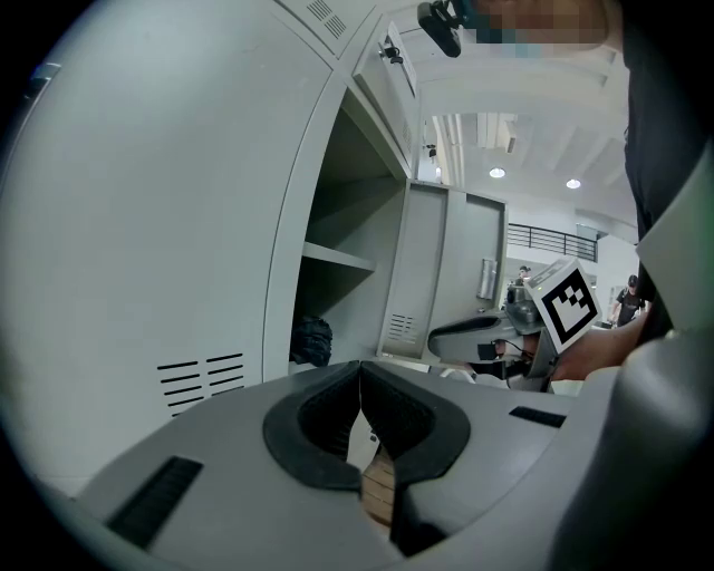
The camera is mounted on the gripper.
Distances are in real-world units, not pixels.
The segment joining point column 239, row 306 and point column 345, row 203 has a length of 44 cm.
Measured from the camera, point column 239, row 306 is 12 cm away.
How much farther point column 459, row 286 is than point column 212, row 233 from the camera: 26 cm.
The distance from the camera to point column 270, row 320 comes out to 14 cm.
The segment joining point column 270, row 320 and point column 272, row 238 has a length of 7 cm.
